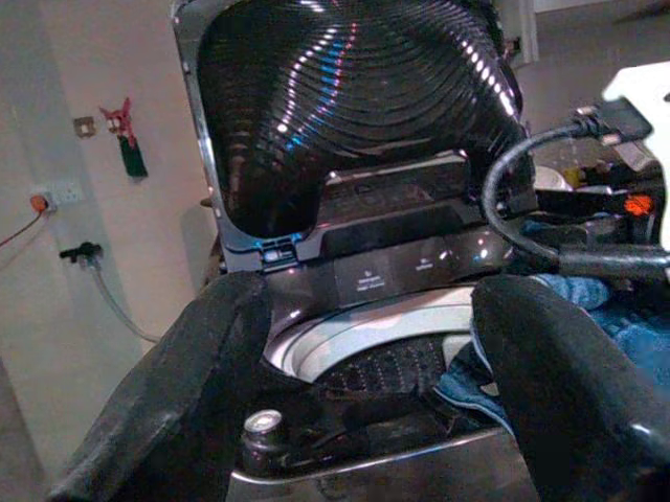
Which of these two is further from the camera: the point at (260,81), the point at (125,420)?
Farther: the point at (260,81)
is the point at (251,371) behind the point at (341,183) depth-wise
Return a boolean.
False
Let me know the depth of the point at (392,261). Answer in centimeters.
It's roughly 63 cm from the lens.
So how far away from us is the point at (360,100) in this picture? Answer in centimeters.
I'd say 55 cm.
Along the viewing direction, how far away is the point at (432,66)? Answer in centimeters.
Close to 57 cm.
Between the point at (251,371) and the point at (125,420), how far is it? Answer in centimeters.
I'd say 3 cm.
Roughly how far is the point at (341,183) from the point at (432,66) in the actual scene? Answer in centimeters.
roughly 20 cm
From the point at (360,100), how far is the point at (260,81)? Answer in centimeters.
approx 13 cm
